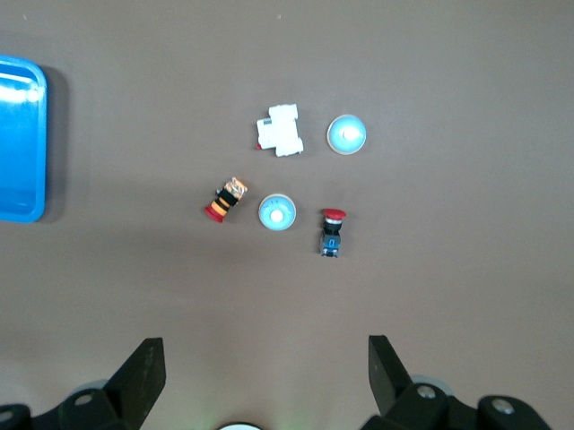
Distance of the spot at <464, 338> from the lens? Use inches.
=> 26 in.
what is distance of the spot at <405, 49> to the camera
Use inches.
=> 22 in.
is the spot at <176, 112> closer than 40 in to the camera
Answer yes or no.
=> Yes.
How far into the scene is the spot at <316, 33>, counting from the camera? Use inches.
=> 22 in.
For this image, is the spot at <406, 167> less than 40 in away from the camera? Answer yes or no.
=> Yes.
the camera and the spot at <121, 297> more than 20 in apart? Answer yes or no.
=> Yes.
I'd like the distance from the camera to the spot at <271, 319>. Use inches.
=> 25 in.
